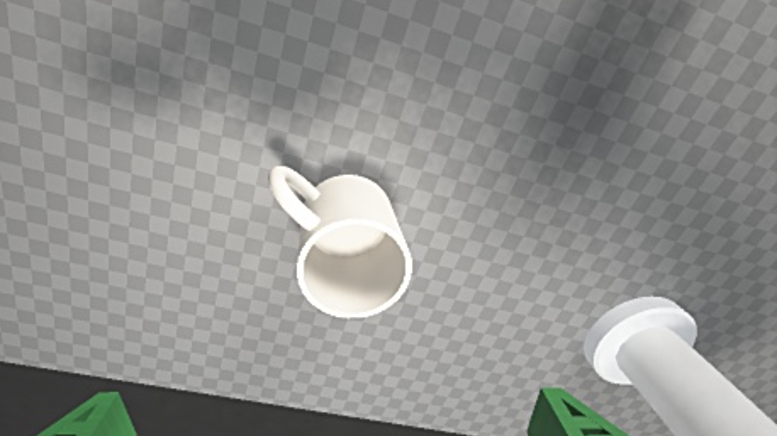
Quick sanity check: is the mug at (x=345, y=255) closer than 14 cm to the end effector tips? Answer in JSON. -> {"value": false}
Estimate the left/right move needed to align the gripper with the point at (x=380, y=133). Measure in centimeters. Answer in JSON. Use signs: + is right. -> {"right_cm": 2.9}
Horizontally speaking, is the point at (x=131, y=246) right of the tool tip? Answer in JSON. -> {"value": false}
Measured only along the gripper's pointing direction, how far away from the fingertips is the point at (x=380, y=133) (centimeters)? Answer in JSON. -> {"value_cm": 22.2}
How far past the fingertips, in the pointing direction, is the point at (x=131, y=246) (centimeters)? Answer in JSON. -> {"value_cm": 21.1}
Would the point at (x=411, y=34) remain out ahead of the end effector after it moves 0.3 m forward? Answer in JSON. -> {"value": false}
